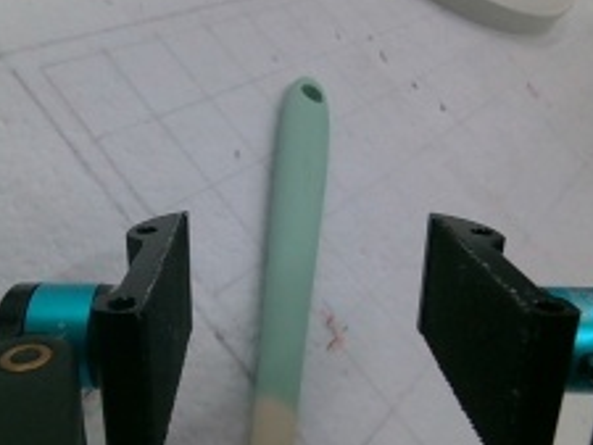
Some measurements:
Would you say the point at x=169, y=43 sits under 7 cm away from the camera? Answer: No.
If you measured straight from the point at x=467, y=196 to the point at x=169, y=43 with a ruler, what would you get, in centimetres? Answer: 11.3 cm.
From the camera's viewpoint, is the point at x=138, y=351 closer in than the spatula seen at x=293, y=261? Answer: Yes.
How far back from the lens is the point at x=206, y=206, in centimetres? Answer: 14.3 cm.
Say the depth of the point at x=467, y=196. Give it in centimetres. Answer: 20.5 cm.
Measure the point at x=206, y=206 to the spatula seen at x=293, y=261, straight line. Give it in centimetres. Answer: 2.6 cm.
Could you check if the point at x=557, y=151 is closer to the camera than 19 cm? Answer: No.
